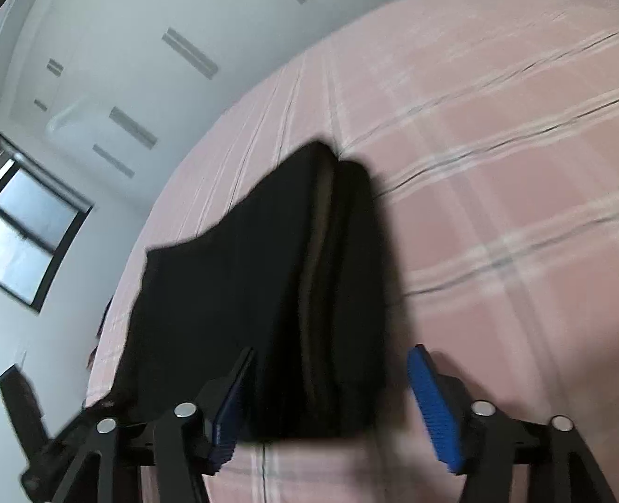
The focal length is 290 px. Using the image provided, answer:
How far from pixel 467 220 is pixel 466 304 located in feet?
0.195

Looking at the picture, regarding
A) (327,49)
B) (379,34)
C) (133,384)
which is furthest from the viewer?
(327,49)

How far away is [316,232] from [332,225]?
0.039 feet

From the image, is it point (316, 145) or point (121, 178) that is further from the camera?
point (121, 178)

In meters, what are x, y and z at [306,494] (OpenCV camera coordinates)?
(-0.007, 0.159, 0.143)

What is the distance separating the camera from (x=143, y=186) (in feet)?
7.661

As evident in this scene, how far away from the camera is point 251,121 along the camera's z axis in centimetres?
75.4

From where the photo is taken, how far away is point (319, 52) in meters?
0.835

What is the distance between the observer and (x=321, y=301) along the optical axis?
0.156 meters

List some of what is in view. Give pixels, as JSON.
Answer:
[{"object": "window", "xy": [20, 228]}, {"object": "pants", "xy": [263, 293]}]

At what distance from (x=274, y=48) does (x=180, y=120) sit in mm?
880

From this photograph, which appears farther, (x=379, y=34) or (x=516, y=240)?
(x=379, y=34)

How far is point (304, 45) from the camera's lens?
155.7cm

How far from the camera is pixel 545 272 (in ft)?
0.403

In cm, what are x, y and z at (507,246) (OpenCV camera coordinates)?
(11.8, -0.6, 14.6)

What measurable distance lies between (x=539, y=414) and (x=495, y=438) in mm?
68

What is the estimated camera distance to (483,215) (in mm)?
167

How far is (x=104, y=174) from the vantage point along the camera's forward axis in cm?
218.1
